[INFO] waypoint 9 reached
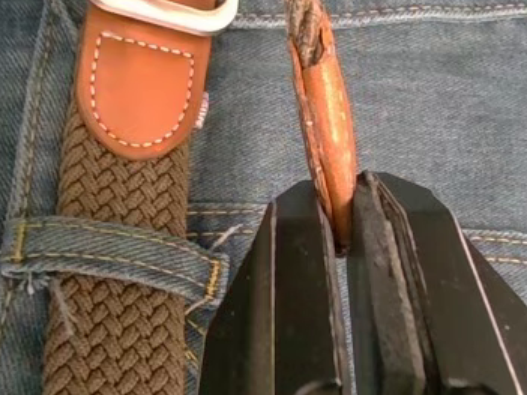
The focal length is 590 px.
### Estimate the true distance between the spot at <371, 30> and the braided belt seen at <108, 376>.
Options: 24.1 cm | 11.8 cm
11.8 cm

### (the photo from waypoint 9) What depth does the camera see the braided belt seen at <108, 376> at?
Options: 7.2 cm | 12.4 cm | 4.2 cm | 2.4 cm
12.4 cm

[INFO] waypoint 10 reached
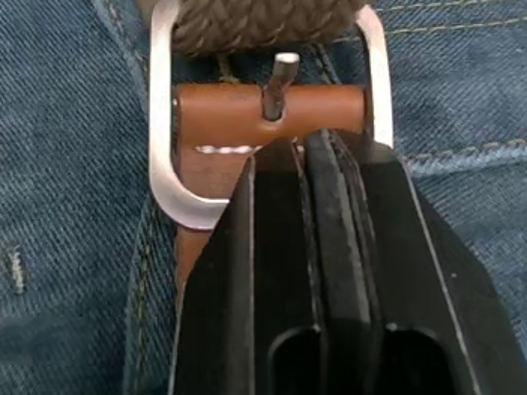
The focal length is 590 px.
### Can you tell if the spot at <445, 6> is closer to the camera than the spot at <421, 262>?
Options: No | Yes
No

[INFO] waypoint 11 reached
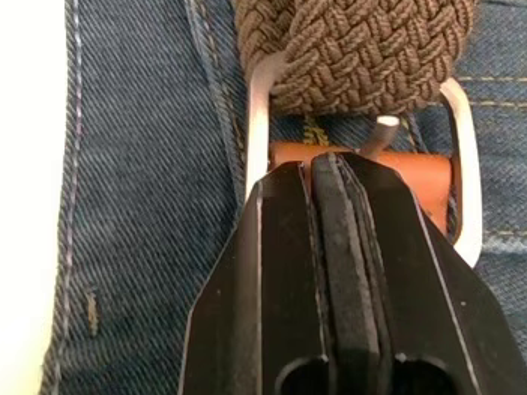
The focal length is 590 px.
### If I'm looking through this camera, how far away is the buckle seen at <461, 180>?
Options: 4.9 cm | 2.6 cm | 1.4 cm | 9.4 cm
9.4 cm

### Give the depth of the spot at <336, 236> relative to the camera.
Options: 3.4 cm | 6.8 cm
6.8 cm

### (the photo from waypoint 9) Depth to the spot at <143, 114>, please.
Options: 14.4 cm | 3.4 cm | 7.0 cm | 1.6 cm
14.4 cm

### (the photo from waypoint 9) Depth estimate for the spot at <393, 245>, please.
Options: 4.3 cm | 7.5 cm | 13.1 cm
7.5 cm

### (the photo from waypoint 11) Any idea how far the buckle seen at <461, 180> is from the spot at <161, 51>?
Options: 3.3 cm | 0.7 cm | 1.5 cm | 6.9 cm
6.9 cm

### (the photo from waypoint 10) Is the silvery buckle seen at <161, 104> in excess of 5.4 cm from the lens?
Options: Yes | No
Yes

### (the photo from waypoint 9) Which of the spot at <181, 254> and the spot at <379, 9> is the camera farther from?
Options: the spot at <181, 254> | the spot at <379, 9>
the spot at <379, 9>

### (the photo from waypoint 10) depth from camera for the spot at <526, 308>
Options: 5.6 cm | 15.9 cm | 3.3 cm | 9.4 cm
9.4 cm

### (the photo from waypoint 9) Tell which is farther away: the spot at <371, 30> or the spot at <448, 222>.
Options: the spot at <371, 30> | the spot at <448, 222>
the spot at <371, 30>

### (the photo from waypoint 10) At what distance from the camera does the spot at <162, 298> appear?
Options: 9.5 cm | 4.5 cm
9.5 cm

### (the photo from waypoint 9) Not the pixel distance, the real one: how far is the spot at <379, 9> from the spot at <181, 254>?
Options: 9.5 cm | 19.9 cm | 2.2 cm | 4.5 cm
9.5 cm

